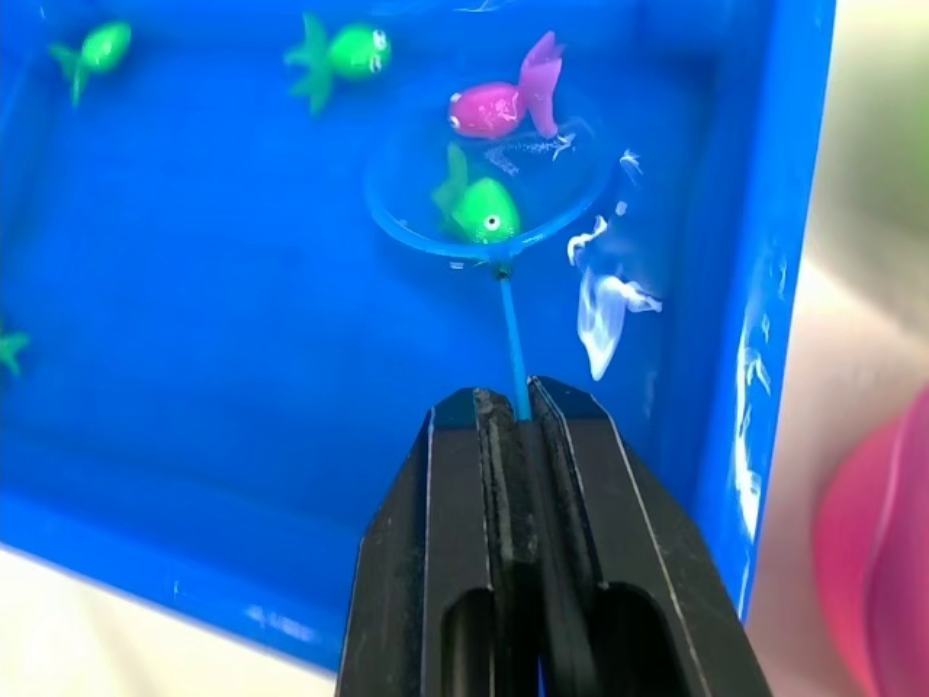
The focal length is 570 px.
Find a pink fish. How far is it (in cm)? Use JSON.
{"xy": [488, 109], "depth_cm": 16.3}
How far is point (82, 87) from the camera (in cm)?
23.3
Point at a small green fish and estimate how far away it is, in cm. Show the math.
Pixel: (479, 209)
Edges: (452, 225), (493, 178)
Apparent span = √((493 - 452)² + (225 - 178)²) = 62 px
Real span ≈ 1.7 cm
Depth = focal length · real span / apparent span = 570 · 1.7 / 62 = 15.6 cm
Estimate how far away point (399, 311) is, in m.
0.170
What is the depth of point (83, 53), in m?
0.223
